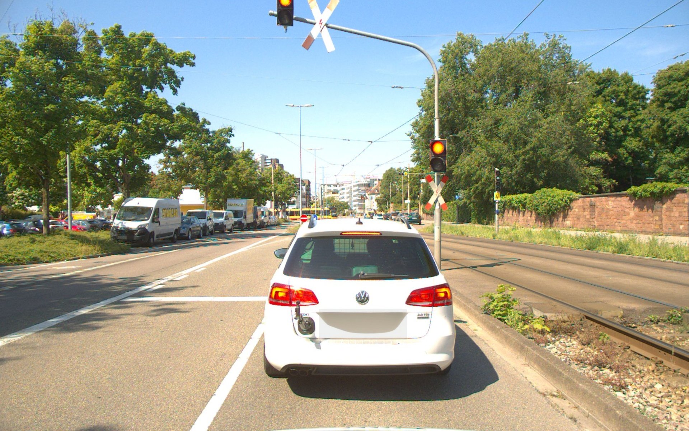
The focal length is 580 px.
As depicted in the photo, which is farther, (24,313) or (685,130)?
(685,130)

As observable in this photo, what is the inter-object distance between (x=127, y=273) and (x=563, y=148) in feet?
142

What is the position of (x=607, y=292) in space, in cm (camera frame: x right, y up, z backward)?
(429, -128, -966)

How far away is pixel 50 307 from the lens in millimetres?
9485

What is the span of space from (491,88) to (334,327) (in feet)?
173

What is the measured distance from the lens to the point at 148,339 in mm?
7052

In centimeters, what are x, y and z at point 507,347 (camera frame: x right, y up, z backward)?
(181, -149, -670)

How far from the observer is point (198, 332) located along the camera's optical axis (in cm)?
743

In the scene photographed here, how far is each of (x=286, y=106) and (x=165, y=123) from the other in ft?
59.1

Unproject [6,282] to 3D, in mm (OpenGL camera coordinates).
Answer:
(-8277, -1624, -13980)

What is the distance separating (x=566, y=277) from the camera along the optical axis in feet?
39.2

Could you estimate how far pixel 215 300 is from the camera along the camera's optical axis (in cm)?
1007

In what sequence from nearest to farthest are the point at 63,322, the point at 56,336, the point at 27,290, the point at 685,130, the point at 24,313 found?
the point at 56,336, the point at 63,322, the point at 24,313, the point at 27,290, the point at 685,130

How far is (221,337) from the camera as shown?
7044 millimetres

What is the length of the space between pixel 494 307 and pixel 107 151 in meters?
29.7

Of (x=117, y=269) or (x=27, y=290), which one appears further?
(x=117, y=269)

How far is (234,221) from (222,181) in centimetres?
426

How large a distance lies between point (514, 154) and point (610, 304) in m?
45.2

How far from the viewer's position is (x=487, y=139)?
187ft

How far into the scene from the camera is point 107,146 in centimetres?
3429

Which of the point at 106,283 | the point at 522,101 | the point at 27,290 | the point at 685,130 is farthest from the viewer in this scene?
the point at 685,130

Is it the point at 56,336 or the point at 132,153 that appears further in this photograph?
the point at 132,153

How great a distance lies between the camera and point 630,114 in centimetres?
7810
